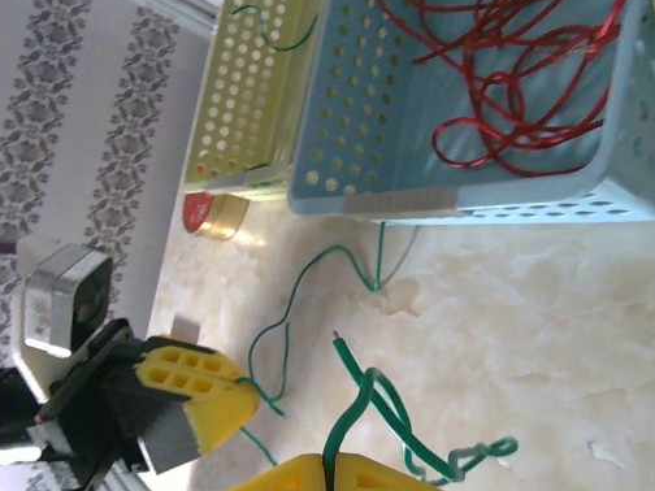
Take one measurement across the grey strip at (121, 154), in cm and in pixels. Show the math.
Real span ≈ 6.1 cm
Endpoints: (106, 151), (146, 161)
Span in pixels = √((146 - 106)² + (161 - 151)²) = 41 px
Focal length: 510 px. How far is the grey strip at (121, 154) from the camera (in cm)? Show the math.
Distance from the camera = focal length · real span / span in pixels = 510 · 6.1 / 41 = 75.9 cm
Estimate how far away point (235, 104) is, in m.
0.530
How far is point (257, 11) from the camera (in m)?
0.532
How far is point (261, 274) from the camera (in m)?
0.519
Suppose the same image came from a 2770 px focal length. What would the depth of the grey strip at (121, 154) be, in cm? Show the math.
Distance from the camera = focal length · real span / span in pixels = 2770 · 6.1 / 41 = 412.1 cm
